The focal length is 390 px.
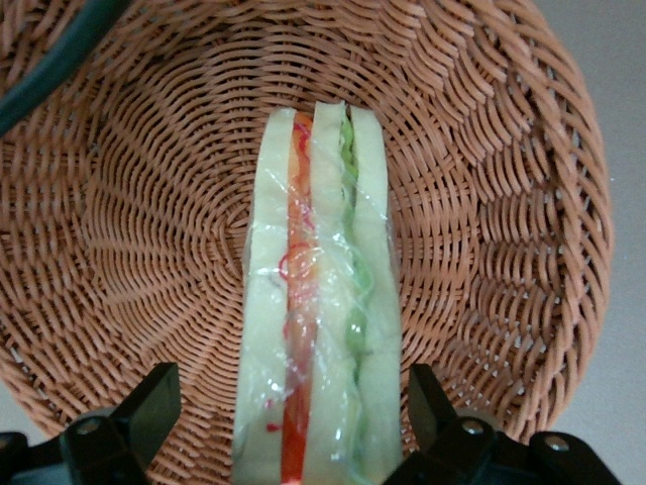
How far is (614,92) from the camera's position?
0.181 metres

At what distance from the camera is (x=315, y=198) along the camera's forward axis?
14.2 cm

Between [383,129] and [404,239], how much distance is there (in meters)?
0.054

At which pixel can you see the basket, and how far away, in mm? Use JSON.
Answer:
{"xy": [506, 201], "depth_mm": 170}

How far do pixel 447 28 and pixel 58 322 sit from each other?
244 millimetres

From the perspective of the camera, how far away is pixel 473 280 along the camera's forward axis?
0.635 feet

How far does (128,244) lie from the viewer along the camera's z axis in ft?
0.724

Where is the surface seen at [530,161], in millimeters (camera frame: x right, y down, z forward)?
(79, -33, 150)

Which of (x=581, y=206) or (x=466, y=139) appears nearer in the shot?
(x=581, y=206)

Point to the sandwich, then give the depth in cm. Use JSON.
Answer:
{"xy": [315, 303], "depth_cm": 12.1}

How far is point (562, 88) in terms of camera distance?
13.3 centimetres

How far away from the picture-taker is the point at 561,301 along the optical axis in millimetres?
148

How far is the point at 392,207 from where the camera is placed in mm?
191

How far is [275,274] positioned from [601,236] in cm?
11.7

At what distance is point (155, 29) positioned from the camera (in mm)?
187

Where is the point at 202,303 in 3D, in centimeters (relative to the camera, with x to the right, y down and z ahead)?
(-6.9, 3.1, 21.9)

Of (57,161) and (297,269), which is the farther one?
(57,161)

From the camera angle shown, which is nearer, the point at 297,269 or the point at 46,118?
the point at 297,269

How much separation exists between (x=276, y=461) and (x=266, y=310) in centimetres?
4.1
